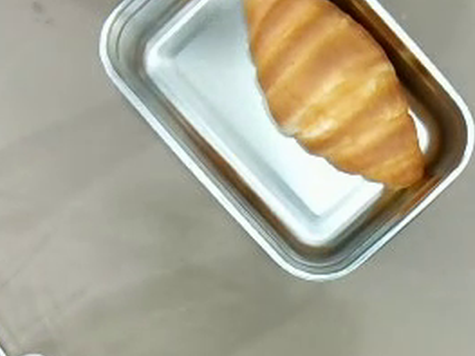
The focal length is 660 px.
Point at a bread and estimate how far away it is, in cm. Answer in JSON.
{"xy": [333, 89], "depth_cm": 33.5}
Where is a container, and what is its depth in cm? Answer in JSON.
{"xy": [176, 53], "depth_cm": 37.7}
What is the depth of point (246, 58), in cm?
37.8
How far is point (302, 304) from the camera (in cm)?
39.2
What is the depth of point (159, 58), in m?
0.38
